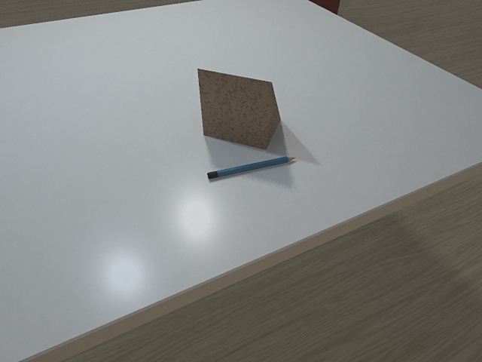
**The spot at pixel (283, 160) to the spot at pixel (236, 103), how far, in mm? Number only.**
100

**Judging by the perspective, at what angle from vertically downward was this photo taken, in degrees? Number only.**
45

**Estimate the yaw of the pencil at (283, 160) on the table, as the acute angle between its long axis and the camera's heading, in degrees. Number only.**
72

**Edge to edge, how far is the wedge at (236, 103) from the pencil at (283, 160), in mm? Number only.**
28

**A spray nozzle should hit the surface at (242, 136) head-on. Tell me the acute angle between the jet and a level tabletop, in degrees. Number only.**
0

